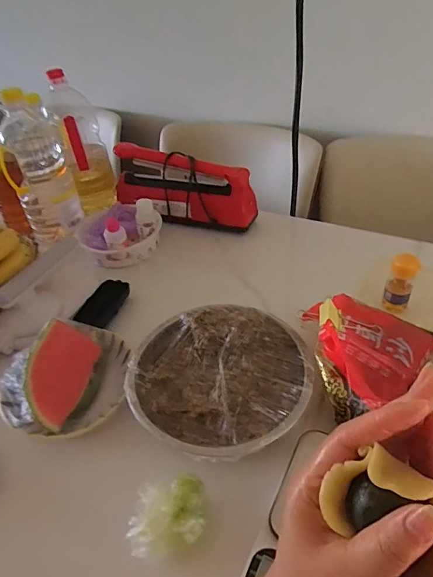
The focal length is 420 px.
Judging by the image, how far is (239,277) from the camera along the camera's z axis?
0.716m

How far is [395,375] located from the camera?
481 millimetres

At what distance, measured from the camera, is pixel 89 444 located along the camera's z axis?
1.627 ft

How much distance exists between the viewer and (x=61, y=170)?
73.6 centimetres

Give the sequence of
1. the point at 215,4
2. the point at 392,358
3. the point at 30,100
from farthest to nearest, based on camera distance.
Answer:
the point at 215,4 → the point at 30,100 → the point at 392,358

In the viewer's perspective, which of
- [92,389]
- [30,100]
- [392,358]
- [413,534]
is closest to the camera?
[413,534]

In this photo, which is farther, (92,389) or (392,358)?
(92,389)

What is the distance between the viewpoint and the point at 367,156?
89.2cm

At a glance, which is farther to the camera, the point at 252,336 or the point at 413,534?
the point at 252,336

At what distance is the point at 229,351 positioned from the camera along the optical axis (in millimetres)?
511

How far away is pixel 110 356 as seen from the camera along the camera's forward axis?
0.572 metres

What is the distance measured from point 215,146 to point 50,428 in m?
0.821

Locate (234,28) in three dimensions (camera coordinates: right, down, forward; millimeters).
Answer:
(45, -673, 1101)

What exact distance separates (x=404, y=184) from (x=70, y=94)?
0.681 meters

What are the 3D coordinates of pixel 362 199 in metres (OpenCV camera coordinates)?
(0.320, -0.196, 0.932)

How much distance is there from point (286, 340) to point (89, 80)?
3.410 ft

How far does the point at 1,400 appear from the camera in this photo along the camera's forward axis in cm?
52.8

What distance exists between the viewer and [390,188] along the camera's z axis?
0.906m

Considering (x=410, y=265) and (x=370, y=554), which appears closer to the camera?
(x=370, y=554)

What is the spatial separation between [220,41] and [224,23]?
0.041m

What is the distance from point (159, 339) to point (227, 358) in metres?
0.096

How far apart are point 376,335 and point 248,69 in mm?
941

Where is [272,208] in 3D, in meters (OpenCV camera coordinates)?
(0.133, -0.192, 1.011)
